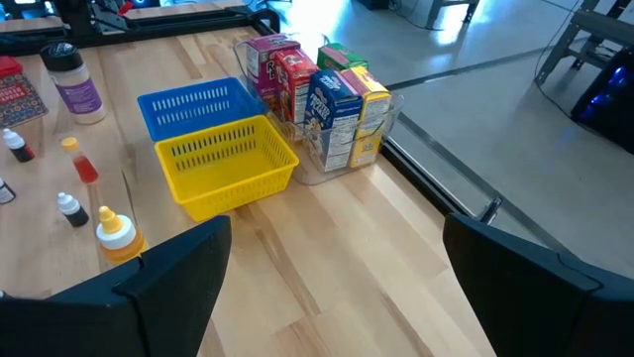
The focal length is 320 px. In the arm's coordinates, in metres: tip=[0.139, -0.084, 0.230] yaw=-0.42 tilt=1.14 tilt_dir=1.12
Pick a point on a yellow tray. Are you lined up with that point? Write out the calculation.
Yellow tray: at (228, 163)
Going straight down, the gripper lands: below the picture
Offset right in the picture ≈ -0.122 m
Offset up in the picture ≈ 0.282 m
Picture right, in the arm's axes = (cos(yaw), sin(yaw)) = (cos(-0.42), sin(-0.42)) = (0.913, -0.408)
Picture up, in the arm's axes = (-sin(yaw), cos(yaw)) = (0.408, 0.913)
Move = offset right × picture right + offset up × picture up = -0.122 × (0.913, -0.408) + 0.282 × (0.408, 0.913) = (0.004, 0.307) m
Target = tip + move = (0.139, -0.084) + (0.004, 0.307) = (0.143, 0.223) m
Length of the move = √(0.004² + 0.307²) = 0.307 m
Lined up (within 0.02 m)? 0.307 ≥ 0.02, so no
